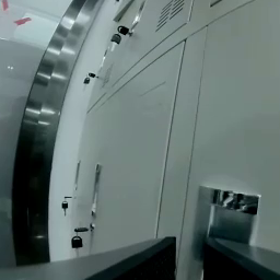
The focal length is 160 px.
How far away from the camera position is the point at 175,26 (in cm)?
20.3

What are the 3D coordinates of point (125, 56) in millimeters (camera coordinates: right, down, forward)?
(-40, -192, 379)

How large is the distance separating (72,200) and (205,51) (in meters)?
0.636

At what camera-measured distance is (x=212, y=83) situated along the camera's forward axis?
11.9 centimetres

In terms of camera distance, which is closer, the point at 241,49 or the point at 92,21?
the point at 241,49

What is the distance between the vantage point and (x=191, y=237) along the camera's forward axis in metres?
0.102

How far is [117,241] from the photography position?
0.214 metres

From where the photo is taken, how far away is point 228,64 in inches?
4.28

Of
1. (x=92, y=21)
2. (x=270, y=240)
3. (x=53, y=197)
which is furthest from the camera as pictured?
(x=92, y=21)

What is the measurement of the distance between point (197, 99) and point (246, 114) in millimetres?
51

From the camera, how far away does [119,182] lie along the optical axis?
9.36 inches

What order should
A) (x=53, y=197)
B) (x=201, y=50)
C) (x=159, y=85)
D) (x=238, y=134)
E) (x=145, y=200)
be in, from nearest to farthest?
(x=238, y=134) < (x=201, y=50) < (x=145, y=200) < (x=159, y=85) < (x=53, y=197)

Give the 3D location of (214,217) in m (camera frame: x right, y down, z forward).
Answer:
(0.051, 0.055, 0.100)

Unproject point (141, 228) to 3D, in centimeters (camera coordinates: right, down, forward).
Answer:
(-0.2, 9.3, 16.5)

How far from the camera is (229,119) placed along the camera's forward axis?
0.320 ft

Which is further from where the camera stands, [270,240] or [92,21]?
[92,21]

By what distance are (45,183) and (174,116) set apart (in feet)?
2.105

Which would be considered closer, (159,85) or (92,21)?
(159,85)

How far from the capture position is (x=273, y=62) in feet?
0.246

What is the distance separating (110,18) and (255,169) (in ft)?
3.156

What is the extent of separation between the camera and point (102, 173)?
0.325m

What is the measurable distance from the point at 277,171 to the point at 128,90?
0.872 ft

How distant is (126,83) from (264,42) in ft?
0.832
